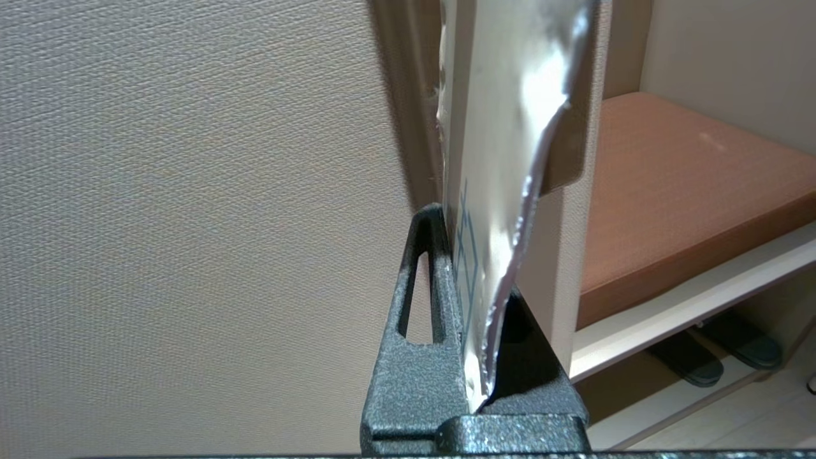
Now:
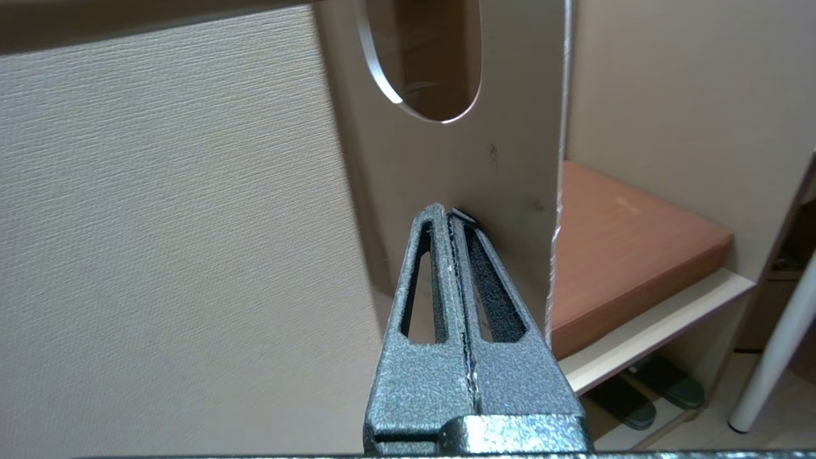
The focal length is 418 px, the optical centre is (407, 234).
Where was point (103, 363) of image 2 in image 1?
[104, 298]
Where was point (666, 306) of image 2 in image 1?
[750, 257]
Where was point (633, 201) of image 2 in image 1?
[719, 137]
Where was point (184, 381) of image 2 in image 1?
[200, 321]
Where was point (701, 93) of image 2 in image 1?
out of view
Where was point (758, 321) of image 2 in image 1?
out of view
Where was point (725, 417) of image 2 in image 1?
[804, 380]
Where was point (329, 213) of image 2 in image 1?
[361, 122]
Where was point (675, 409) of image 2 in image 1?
[745, 368]
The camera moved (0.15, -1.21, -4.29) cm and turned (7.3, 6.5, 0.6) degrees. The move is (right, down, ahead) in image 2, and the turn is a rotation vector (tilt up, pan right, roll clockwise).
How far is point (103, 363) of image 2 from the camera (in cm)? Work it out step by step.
Match in image 1: (104, 298)
Lens distortion: small
Without the rotation = (104, 298) rotated by (-7.3, -6.5, -0.6) degrees = (15, 367)
Parallax in x = 15 − 103 = -88 px
Pixels from centre = 15 − 407 = -392 px
Depth = (focal length × move right − pixels from centre × move ahead) ÷ parallax = (418 × 0.15 − (-392) × (-4.29)) ÷ (-88) = (62.7 − 1681.68) ÷ (-88) = -1618.98 ÷ (-88) = 18.4 cm
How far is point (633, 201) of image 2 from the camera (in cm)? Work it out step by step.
Match in image 1: (719, 137)
Lens distortion: small
Without the rotation = (719, 137) rotated by (-7.3, -6.5, -0.6) degrees = (645, 194)
Parallax in x = 645 − 633 = 12 px
Pixels from centre = 645 − 407 = 238 px
Depth = (focal length × move right − pixels from centre × move ahead) ÷ parallax = (418 × 0.15 − 238 × (-4.29)) ÷ 12 = (62.7 − (-1021.02)) ÷ 12 = 1083.72 ÷ 12 = 90.3 cm
